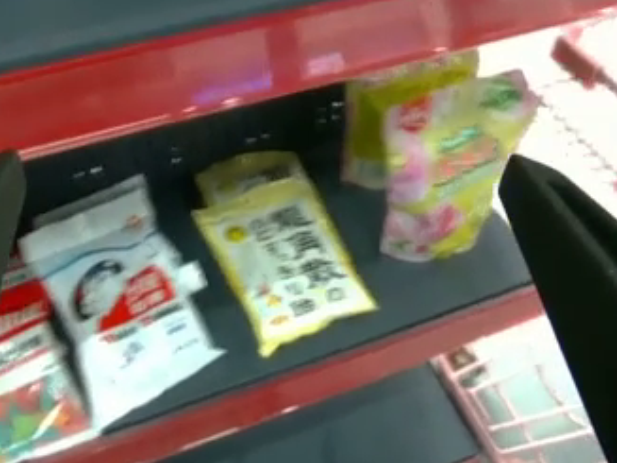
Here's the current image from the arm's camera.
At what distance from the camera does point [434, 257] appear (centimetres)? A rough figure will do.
About 73 centimetres.

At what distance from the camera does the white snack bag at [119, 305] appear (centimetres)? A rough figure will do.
About 60 centimetres.

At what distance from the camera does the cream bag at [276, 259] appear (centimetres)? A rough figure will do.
About 67 centimetres.

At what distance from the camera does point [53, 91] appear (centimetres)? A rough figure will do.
About 26 centimetres.

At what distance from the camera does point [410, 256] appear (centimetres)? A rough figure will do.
About 72 centimetres.

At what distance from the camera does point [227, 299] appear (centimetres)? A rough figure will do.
About 66 centimetres.

